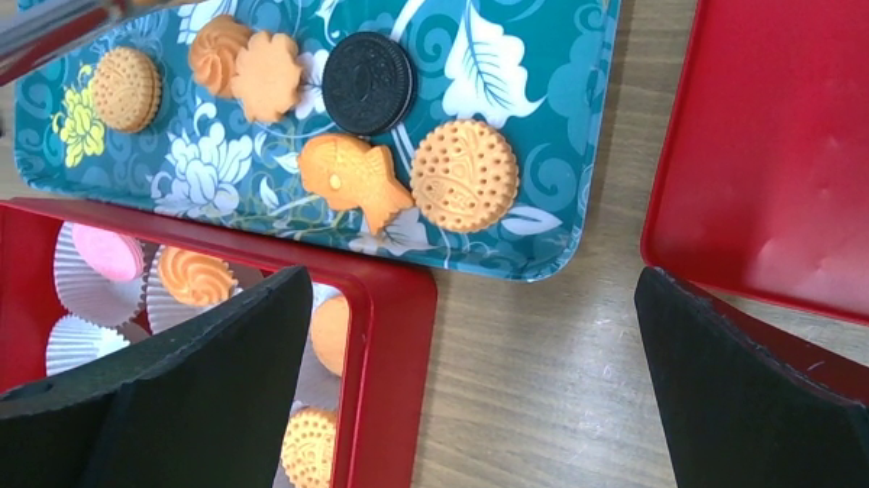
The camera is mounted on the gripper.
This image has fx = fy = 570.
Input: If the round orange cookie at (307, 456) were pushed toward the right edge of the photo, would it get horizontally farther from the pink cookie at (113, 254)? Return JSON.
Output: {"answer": "yes"}
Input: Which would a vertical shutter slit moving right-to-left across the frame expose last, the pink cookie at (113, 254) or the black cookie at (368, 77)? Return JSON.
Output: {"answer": "the pink cookie"}
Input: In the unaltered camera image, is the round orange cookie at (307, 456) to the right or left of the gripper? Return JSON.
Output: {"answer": "left"}
